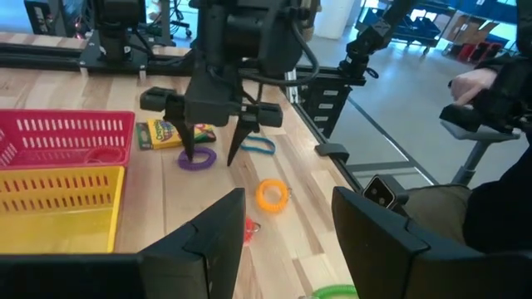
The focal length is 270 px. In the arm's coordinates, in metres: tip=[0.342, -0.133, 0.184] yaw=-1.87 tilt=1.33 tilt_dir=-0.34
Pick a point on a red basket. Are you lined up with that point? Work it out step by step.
Red basket: at (51, 138)
Where the gripper would land if lowered straight down: below the image
Gap right in the image ≈ -0.274 m
Gap up in the image ≈ 0.219 m
Image right, in the arm's axes = (cos(yaw), sin(yaw)) = (cos(-1.87), sin(-1.87)) = (-0.295, -0.956)
Image up, in the arm's axes = (-sin(yaw), cos(yaw)) = (0.956, -0.295)
Move = gap right × image right + gap up × image up = -0.274 × (-0.295, -0.956) + 0.219 × (0.956, -0.295) = (0.290, 0.197) m
Target = tip + move = (0.342, -0.133) + (0.290, 0.197) = (0.632, 0.064) m
Distance to move = √(0.290² + 0.197²) = 0.351 m
Lined up (within 0.02 m)? 0.351 ≥ 0.02, so no
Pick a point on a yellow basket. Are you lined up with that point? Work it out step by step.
Yellow basket: at (60, 203)
Where the gripper would land if lowered straight down: below the image
Gap right in the image ≈ -0.208 m
Gap up in the image ≈ 0.124 m
Image right, in the arm's axes = (cos(yaw), sin(yaw)) = (cos(-1.87), sin(-1.87)) = (-0.295, -0.956)
Image up, in the arm's axes = (-sin(yaw), cos(yaw)) = (0.956, -0.295)
Move = gap right × image right + gap up × image up = -0.208 × (-0.295, -0.956) + 0.124 × (0.956, -0.295) = (0.180, 0.162) m
Target = tip + move = (0.342, -0.133) + (0.180, 0.162) = (0.522, 0.029) m
Distance to move = √(0.180² + 0.162²) = 0.242 m
Lined up (within 0.02 m)? 0.242 ≥ 0.02, so no
